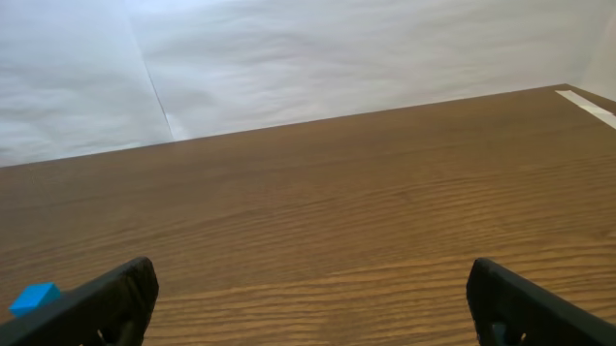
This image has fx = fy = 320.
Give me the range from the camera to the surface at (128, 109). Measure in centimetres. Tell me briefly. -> Around 59.9 cm.
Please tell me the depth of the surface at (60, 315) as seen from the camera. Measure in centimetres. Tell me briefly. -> About 6.5 cm.
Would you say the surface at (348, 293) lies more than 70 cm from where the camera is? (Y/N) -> N
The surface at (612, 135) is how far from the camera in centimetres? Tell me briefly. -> Close to 47.6 cm.
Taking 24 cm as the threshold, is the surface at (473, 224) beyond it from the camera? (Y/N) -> Y
